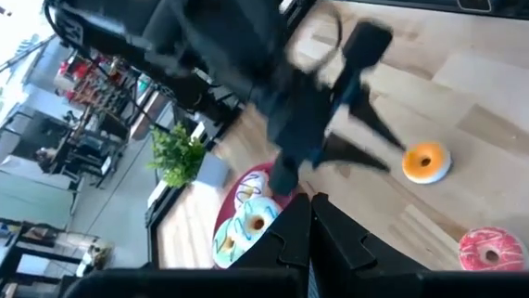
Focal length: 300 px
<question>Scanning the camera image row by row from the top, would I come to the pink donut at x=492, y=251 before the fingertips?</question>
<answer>No.</answer>
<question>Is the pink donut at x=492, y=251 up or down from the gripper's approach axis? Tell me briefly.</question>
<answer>It's down in the gripper's frame.</answer>
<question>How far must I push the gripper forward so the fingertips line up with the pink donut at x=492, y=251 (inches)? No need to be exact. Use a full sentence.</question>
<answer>For the fingertips to be even with the pink donut at x=492, y=251, the arm must advance 4 inches.</answer>
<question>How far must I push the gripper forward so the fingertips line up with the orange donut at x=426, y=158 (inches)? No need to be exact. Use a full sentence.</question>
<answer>For the fingertips to be even with the orange donut at x=426, y=158, the arm must advance 8 inches.</answer>
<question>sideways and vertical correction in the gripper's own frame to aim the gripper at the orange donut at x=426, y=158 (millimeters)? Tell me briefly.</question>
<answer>Go 142 millimeters right and 56 millimeters down.</answer>
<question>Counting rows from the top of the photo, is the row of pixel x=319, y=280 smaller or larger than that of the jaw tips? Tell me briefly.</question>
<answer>The row number is larger for pixel x=319, y=280.</answer>
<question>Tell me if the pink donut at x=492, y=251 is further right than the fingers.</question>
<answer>Yes.</answer>
